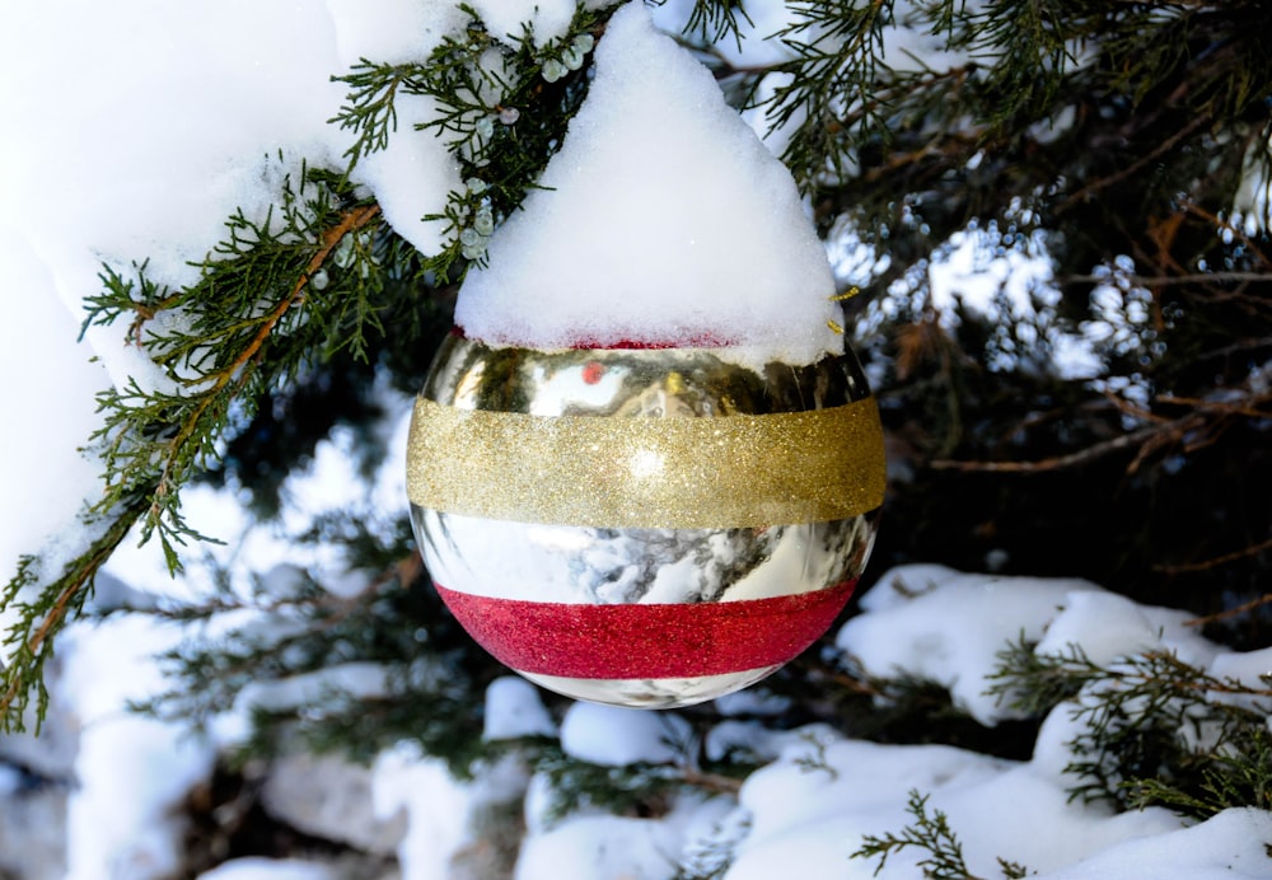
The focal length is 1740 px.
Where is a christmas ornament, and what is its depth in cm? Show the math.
Position in the image: (644, 511)
Edge pixels: (411, 500), (873, 523)
Span in pixels = √((873 - 411)² + (523 - 500)²) = 463 px
True span ≈ 11.6 cm
Depth = focal length · true span / span in pixels = 1740 · 11.6 / 463 = 43.6 cm
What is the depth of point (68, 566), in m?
0.471
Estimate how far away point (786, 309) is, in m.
0.441
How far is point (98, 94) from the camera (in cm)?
43.5
